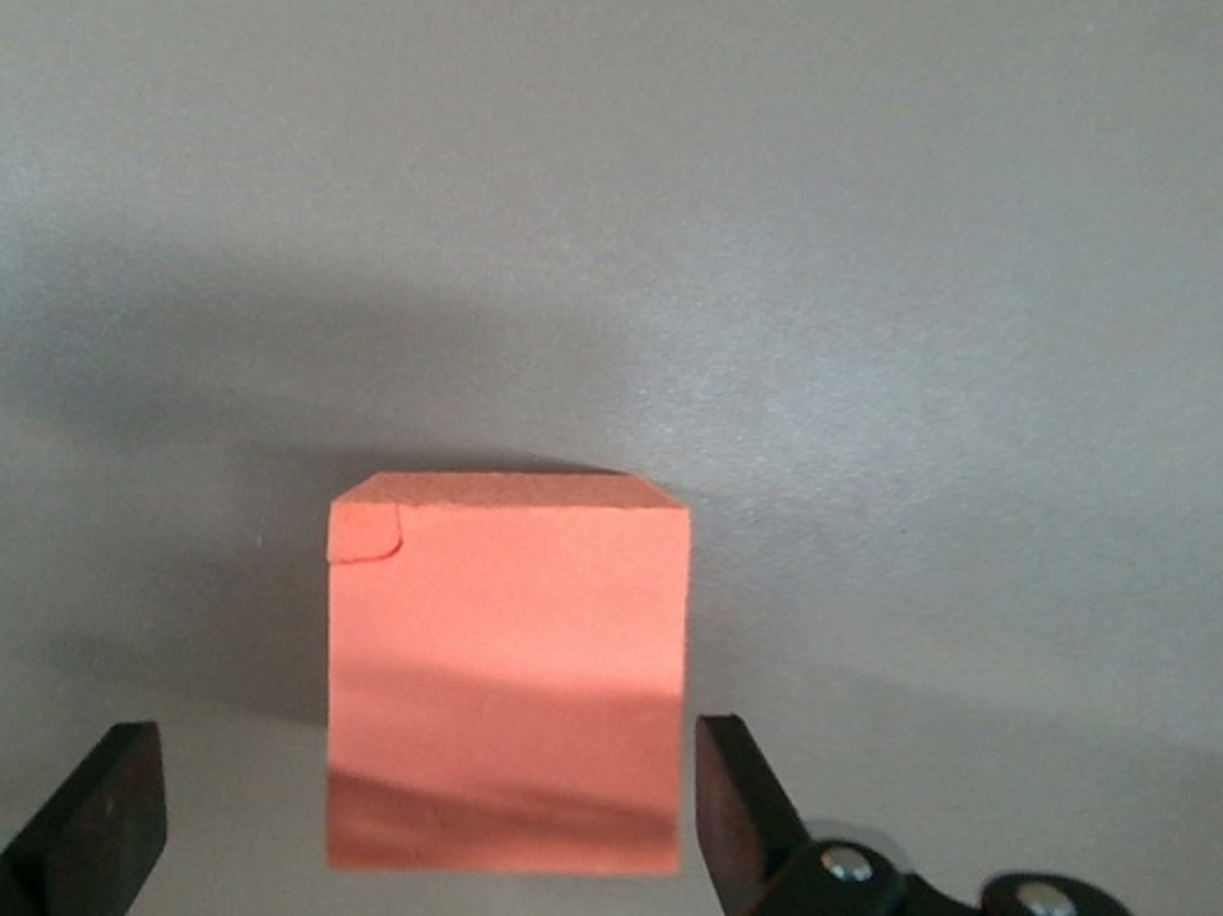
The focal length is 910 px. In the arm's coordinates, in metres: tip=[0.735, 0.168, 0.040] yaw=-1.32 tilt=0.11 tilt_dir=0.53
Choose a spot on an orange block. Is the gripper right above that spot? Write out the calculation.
Orange block: pixel (511, 666)
Spot straight below the gripper: (431, 729)
Error right in the picture ≈ 0.014 m
Error up in the picture ≈ 0.016 m
Picture right, in the arm's axes = (cos(yaw), sin(yaw)) = (cos(-1.32), sin(-1.32)) = (0.248, -0.969)
Picture up, in the arm's axes = (-sin(yaw), cos(yaw)) = (0.969, 0.248)
Move = error right · picture right + error up · picture up = 0.014 · (0.248, -0.969) + 0.016 · (0.969, 0.248) = (0.019, -0.010) m
Goal = tip + move = (0.735, 0.168) + (0.019, -0.010) = (0.754, 0.158) m
Distance to move = √(0.019² + (-0.010)²) = 0.021 m
Lined up (within 0.02 m)? 0.021 ≥ 0.02, so no
